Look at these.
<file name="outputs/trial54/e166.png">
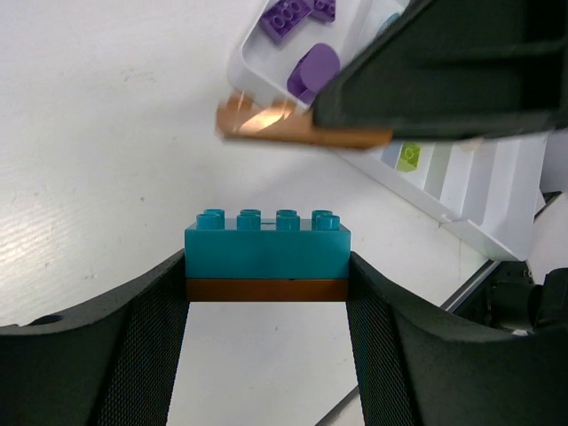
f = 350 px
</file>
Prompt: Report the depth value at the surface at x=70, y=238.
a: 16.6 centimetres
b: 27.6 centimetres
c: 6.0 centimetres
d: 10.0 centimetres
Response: b

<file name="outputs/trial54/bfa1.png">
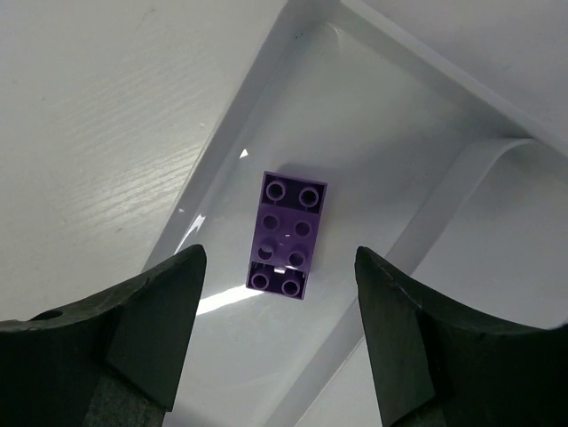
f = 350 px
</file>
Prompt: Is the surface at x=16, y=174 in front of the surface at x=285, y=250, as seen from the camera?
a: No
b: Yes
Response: a

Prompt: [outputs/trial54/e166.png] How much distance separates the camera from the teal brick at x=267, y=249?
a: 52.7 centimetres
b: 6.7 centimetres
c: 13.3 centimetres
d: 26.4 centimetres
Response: c

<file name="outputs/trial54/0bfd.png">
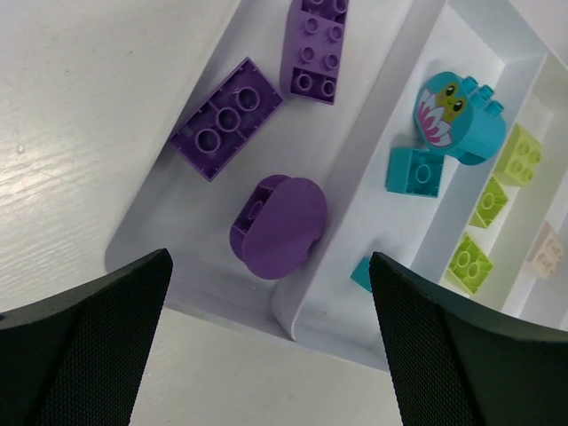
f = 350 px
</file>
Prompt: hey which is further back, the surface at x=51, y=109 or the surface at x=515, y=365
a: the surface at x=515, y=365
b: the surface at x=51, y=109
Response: b

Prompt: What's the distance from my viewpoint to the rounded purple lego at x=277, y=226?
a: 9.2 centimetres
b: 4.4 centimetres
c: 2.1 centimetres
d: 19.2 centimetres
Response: d

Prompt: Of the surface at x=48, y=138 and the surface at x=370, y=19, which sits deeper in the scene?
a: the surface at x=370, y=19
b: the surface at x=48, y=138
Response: a

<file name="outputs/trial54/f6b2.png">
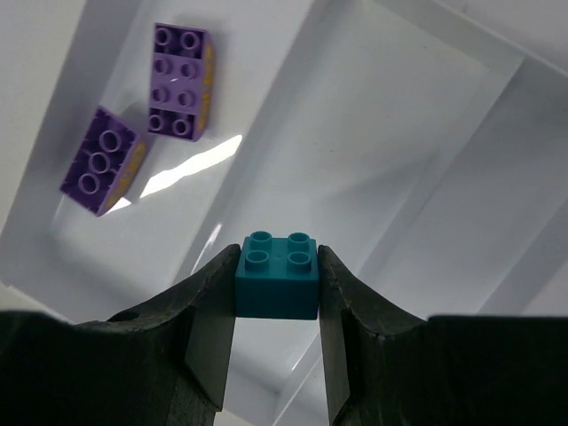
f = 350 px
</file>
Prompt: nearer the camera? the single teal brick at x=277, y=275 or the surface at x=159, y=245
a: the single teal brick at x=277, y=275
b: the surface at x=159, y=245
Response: a

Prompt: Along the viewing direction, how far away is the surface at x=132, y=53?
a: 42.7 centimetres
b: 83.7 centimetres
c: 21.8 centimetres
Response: c

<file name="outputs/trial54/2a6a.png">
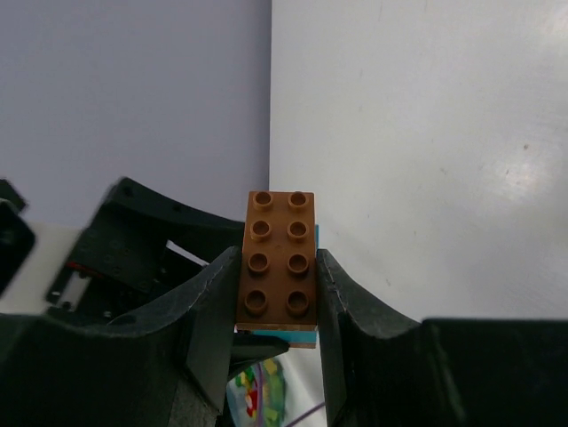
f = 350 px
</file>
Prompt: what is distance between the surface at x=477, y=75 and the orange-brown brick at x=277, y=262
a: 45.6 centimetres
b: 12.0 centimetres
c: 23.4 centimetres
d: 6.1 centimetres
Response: c

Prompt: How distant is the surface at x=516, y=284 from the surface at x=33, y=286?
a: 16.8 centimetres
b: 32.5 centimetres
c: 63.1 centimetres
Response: b

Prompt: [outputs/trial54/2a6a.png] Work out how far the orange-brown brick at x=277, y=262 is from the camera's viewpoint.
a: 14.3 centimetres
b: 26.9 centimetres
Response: a

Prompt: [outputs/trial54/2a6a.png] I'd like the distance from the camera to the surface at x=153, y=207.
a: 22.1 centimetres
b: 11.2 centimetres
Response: a

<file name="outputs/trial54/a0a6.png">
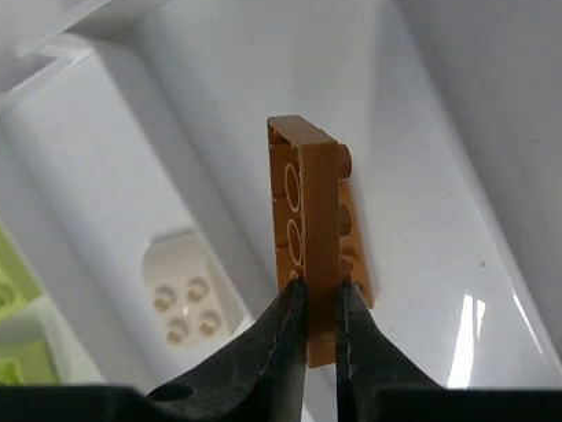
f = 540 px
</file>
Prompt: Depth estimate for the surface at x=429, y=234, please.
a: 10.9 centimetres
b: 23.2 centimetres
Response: b

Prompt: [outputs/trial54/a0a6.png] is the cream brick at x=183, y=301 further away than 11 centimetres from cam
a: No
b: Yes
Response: b

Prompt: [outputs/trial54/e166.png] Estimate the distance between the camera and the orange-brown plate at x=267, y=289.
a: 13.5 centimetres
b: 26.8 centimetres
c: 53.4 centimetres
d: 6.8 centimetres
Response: a

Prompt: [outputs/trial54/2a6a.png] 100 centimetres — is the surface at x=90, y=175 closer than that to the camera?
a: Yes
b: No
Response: a

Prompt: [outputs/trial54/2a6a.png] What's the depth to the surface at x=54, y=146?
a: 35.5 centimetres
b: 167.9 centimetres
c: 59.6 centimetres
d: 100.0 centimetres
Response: c

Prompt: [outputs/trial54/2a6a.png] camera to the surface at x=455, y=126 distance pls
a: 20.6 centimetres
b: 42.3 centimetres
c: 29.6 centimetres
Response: c

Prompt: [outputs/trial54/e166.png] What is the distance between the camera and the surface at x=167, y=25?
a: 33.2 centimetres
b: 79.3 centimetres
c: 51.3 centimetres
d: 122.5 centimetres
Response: a

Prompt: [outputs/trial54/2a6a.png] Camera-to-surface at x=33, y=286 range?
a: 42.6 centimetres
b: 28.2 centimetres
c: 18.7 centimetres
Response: c

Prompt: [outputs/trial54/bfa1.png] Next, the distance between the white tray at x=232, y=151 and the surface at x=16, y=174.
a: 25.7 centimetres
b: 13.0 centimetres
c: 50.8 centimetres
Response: b

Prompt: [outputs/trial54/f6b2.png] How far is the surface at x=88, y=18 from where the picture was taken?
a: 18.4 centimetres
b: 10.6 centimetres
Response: a

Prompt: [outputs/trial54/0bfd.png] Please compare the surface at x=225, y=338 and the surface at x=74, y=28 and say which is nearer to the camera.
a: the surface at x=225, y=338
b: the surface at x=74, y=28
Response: b

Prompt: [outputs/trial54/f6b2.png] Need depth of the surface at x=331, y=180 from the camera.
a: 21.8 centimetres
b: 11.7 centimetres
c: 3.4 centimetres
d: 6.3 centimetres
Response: a

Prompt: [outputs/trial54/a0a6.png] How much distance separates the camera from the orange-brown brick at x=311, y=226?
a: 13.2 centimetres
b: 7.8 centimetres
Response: a

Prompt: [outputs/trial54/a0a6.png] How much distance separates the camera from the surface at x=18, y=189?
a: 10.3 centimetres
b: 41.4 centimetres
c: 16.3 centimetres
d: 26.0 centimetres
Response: d

